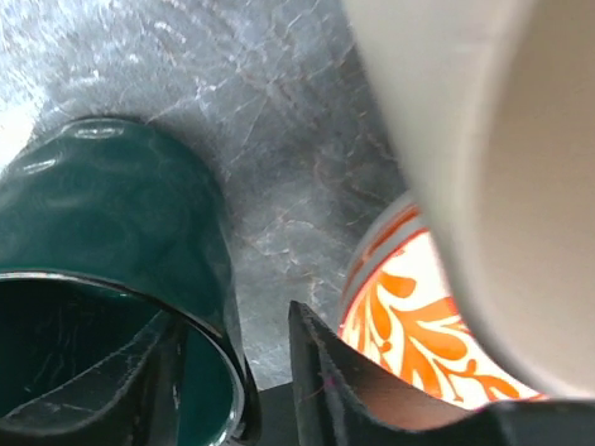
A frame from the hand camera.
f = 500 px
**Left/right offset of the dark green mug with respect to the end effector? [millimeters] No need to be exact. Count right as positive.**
-32

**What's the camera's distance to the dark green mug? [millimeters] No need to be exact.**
116

